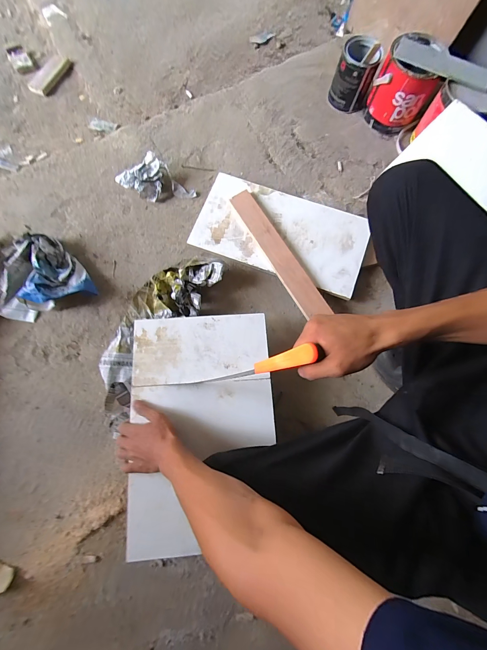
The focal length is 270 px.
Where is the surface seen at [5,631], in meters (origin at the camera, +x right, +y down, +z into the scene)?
(-0.444, 0.573, 0.505)

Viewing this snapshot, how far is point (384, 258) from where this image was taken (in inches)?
18.58

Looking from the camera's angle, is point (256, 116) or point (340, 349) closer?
point (340, 349)

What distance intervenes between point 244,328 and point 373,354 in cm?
30.2

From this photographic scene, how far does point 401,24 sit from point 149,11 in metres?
0.827

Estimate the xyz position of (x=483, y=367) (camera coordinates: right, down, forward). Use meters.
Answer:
(0.331, 0.059, 0.373)

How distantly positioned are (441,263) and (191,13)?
3.895ft

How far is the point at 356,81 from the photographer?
0.752 meters

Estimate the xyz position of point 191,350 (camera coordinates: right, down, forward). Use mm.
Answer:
(-107, 53, 550)

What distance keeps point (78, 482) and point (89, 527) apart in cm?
9.0

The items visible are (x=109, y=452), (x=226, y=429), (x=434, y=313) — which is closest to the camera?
(x=434, y=313)

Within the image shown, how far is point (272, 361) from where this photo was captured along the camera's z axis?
0.351 metres

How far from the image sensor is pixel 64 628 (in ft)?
1.657

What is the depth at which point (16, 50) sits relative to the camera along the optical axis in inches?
33.66

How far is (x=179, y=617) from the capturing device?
1.732ft

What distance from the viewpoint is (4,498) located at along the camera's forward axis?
0.555 metres

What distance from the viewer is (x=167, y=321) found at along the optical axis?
1.840ft

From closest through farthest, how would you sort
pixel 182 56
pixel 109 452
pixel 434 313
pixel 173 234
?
pixel 434 313 < pixel 109 452 < pixel 173 234 < pixel 182 56

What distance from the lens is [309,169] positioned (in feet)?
2.522

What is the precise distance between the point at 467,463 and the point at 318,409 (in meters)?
0.325

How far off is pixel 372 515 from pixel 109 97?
1.217 m

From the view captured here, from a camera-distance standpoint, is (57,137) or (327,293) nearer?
(327,293)

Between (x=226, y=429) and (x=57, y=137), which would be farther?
(x=57, y=137)
